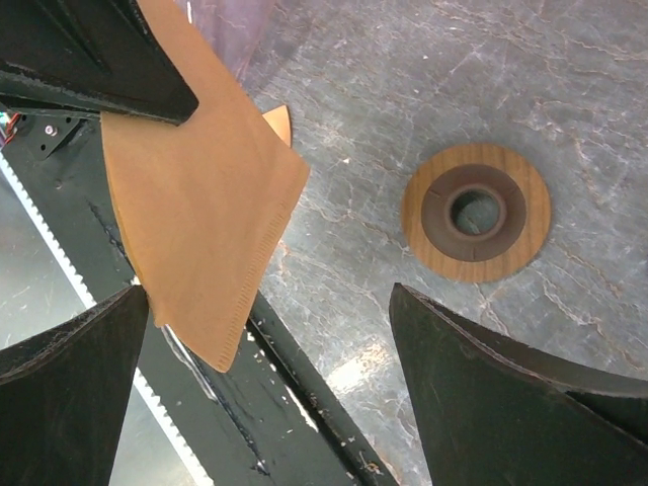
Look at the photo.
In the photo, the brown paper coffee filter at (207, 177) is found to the left of the gripper.
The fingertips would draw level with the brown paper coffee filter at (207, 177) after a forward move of 5.1 cm.
